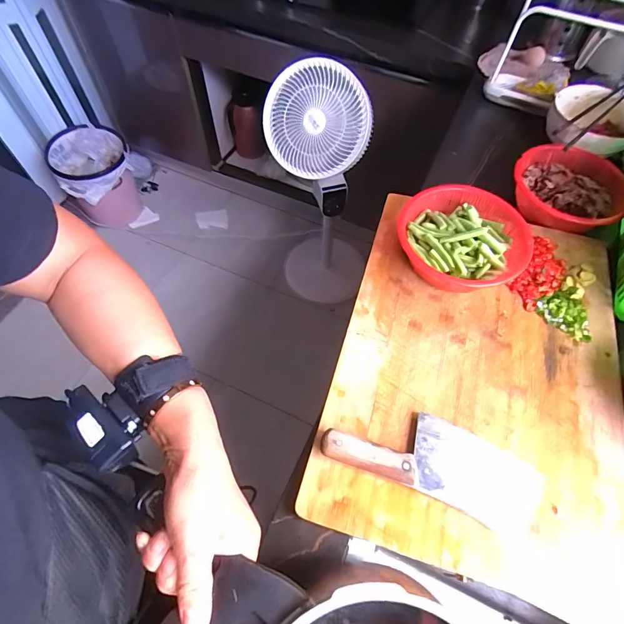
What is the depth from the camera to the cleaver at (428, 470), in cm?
41.2
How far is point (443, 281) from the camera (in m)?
0.507
